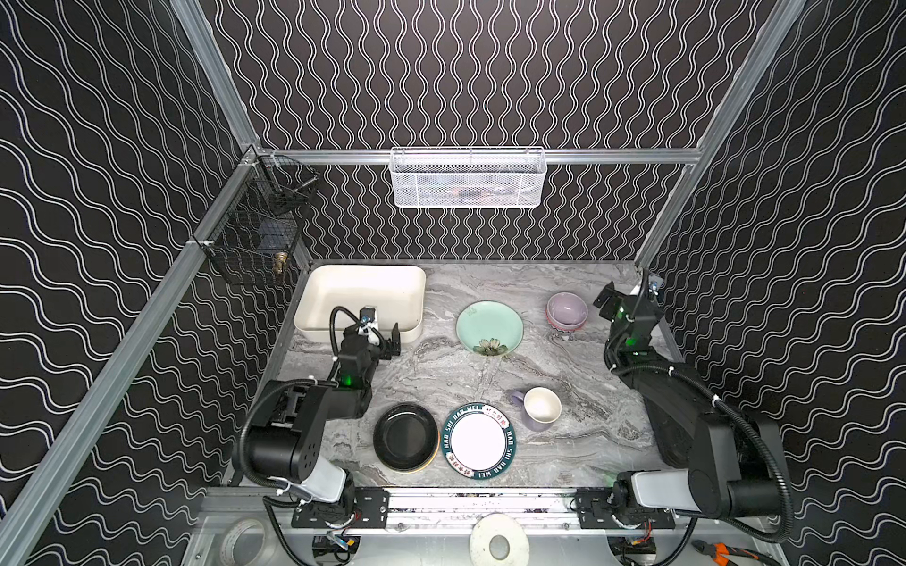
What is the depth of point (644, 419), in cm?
88.2
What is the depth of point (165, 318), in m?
0.620
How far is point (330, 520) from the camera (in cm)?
69.4
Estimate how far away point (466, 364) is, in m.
0.980
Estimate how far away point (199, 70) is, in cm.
76.4
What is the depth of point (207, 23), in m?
0.735
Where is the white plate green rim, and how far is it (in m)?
(479, 440), 0.854 m
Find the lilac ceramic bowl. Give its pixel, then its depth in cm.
(565, 311), 104.7 cm
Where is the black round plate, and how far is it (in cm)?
(399, 434), 84.4 cm
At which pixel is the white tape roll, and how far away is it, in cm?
(487, 527), 73.6 cm
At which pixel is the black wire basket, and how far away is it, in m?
(252, 241), 0.949 m
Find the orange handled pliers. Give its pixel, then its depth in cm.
(721, 553), 70.2 cm
